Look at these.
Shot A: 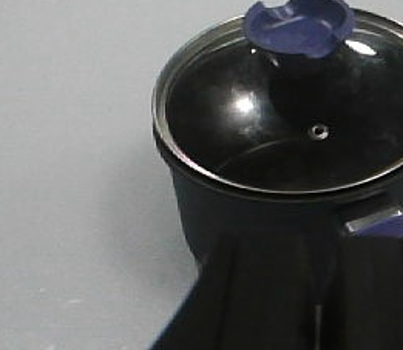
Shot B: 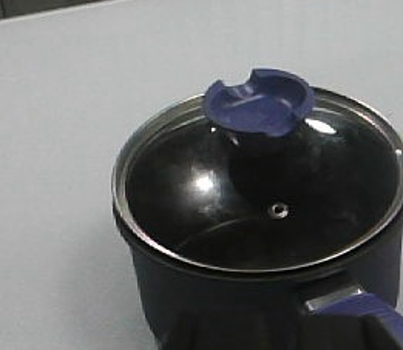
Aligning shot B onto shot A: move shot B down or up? up
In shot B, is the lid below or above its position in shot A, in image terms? below
